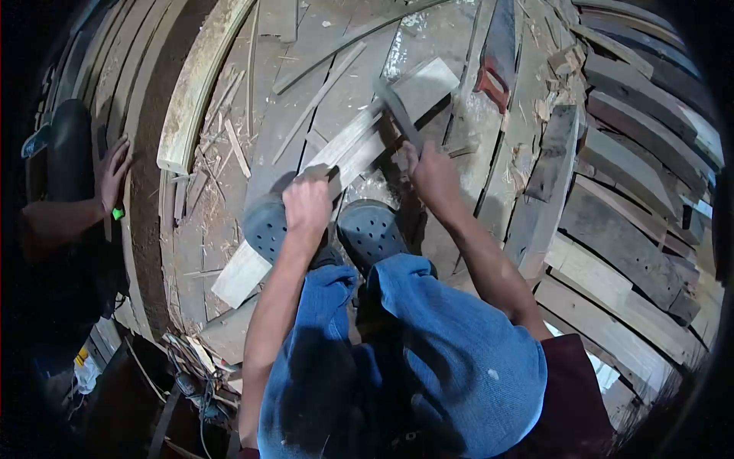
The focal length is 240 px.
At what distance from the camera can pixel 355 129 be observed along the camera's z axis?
410 millimetres

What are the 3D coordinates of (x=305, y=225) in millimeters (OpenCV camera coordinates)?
(-101, -3, 344)

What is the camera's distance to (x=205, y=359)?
0.564 meters

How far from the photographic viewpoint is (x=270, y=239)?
366 mm

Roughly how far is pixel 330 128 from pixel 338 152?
7.7cm

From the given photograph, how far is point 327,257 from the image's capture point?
44.0cm

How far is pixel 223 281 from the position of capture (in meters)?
0.471

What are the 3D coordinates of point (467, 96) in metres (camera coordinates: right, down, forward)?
(0.221, -0.304, 0.453)

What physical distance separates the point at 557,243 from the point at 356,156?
655 mm

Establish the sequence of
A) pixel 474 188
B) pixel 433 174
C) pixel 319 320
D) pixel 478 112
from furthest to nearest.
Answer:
pixel 474 188, pixel 478 112, pixel 433 174, pixel 319 320

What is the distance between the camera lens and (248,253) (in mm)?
458

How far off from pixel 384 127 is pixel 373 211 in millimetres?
169

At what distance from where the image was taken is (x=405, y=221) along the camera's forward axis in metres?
0.529

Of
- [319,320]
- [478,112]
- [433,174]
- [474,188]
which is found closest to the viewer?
[319,320]

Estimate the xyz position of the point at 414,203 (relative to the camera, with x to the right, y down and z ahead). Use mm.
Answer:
(95, -53, 523)

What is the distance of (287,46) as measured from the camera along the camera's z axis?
364 millimetres

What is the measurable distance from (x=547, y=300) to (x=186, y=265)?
1095 mm

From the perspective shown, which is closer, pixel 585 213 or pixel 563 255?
pixel 585 213

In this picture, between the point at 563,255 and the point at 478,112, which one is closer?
the point at 478,112

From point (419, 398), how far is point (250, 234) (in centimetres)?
33.7

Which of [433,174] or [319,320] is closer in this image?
[319,320]

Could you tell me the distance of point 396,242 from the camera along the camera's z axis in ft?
1.583

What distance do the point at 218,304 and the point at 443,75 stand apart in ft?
2.602
